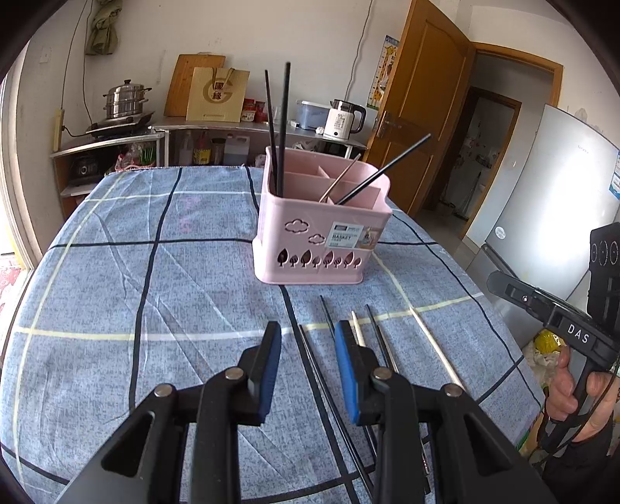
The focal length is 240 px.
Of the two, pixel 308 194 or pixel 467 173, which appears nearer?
pixel 308 194

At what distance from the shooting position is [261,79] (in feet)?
3.854

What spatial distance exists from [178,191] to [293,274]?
0.303m

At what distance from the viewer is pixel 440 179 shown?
2776mm

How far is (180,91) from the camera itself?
1.011m

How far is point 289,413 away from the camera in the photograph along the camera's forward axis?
0.567 ft

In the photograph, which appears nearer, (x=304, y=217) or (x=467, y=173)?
(x=304, y=217)

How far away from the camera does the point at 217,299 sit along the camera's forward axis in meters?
0.242

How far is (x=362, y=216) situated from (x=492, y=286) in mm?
155

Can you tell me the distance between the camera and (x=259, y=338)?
8.81 inches

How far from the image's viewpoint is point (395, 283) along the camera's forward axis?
1.107ft

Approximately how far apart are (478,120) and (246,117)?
3.387 meters

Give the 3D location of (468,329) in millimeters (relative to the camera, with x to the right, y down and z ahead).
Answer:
(253, 98, 300)

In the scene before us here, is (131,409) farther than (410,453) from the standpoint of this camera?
Yes

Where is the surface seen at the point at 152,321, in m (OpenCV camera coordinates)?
(-0.155, 0.055, 0.199)

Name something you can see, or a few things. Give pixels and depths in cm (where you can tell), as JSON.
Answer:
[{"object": "steamer pot", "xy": [126, 99]}, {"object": "blue checked tablecloth", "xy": [116, 271], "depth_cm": 22.8}, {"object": "pink utensil basket", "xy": [318, 233], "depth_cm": 25.8}, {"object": "wooden door", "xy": [419, 97], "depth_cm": 112.9}, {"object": "kettle", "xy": [345, 118], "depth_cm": 111.3}]

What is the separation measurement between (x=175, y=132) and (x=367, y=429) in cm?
147.1

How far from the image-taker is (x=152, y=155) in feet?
3.077
